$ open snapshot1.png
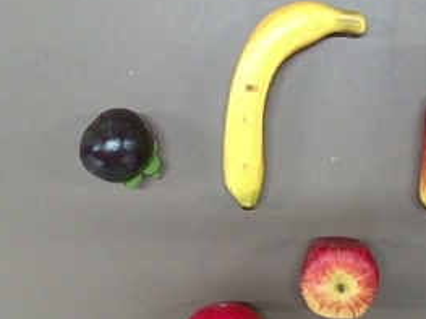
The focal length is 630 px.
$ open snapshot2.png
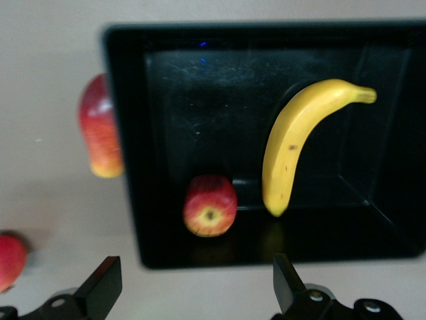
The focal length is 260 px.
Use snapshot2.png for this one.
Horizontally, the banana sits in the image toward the right.
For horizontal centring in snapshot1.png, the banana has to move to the left.
